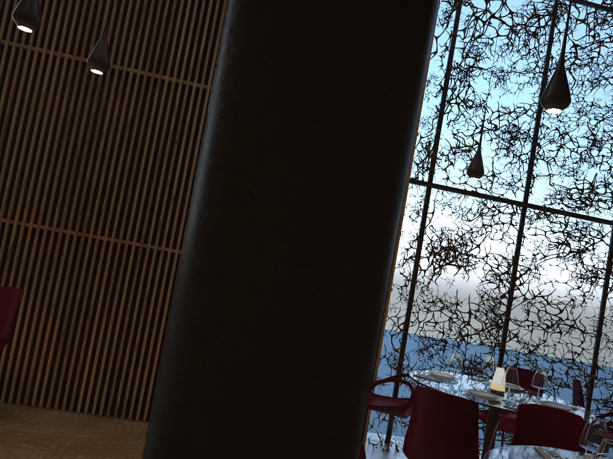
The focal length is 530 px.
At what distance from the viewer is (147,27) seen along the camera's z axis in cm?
601

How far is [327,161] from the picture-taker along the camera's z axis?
24.4 inches

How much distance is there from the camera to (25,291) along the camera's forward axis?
226 inches

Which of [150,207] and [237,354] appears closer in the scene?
[237,354]

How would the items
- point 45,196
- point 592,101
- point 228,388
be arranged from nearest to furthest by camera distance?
1. point 228,388
2. point 45,196
3. point 592,101

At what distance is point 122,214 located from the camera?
5.96m

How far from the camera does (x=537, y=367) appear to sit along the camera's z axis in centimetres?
681

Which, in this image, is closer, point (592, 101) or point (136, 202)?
point (136, 202)

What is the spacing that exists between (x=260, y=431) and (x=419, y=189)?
21.5 ft

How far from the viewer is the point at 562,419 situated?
3.87 metres

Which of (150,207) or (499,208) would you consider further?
(499,208)

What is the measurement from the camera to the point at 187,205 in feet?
19.7

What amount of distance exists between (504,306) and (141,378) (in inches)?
183

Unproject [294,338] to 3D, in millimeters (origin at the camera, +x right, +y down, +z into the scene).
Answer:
(-14, 109, 609)

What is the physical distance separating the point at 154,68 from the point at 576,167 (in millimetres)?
5633

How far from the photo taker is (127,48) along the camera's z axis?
5.97 meters

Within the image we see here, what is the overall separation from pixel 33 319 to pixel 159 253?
4.91 ft

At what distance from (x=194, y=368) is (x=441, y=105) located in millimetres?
6854

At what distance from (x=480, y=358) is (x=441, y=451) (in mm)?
3038

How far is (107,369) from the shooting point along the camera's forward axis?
588 centimetres

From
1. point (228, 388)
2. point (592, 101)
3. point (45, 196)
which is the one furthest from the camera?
point (592, 101)

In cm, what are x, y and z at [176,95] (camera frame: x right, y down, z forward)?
(-147, -168, 604)

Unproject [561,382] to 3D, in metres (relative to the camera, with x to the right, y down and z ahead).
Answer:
(3.41, 1.87, 7.11)
